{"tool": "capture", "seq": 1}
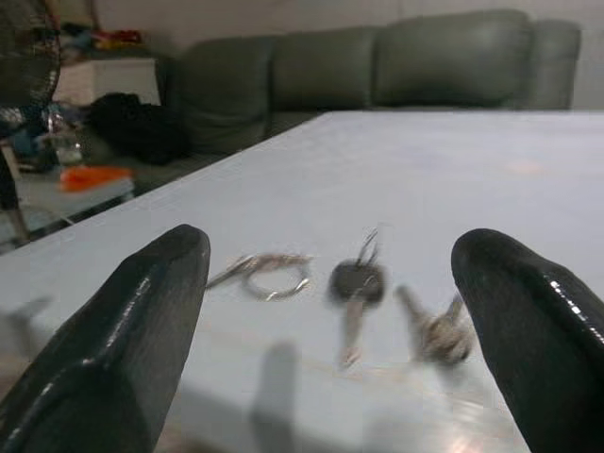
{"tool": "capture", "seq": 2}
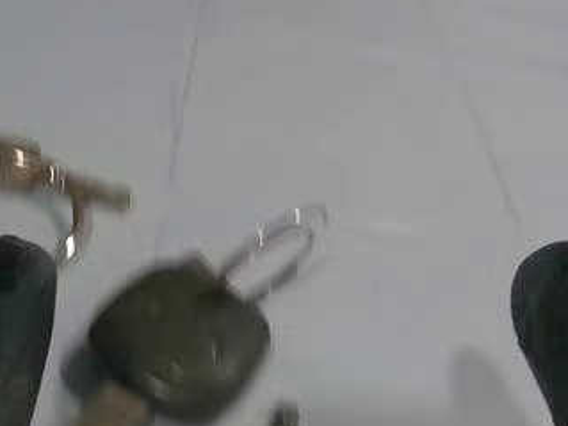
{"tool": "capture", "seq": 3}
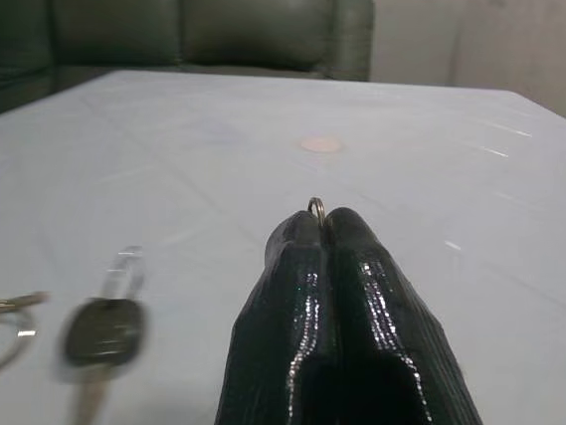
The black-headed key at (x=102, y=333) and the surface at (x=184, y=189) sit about 15.0 centimeters from each other.
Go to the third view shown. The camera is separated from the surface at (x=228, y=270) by 21.9 centimeters.
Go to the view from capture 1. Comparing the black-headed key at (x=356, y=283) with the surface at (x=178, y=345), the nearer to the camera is the surface at (x=178, y=345).
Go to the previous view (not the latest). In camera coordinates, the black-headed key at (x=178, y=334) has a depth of 13.5 centimeters.
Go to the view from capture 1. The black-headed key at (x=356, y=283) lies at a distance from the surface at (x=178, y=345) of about 15.5 centimeters.
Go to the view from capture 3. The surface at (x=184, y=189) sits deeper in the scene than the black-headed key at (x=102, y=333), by 13.4 centimeters.
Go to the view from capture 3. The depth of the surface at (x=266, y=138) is 42.9 centimeters.
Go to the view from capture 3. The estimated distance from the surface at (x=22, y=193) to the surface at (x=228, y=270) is 17.8 centimeters.
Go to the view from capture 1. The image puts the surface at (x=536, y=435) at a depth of 7.1 centimeters.
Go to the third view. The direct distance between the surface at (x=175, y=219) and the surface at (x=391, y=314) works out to 22.0 centimeters.
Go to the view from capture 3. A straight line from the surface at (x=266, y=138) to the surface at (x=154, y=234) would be 21.2 centimeters long.
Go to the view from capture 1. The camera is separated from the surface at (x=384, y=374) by 16.3 centimeters.
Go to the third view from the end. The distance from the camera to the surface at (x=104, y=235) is 31.6 centimeters.
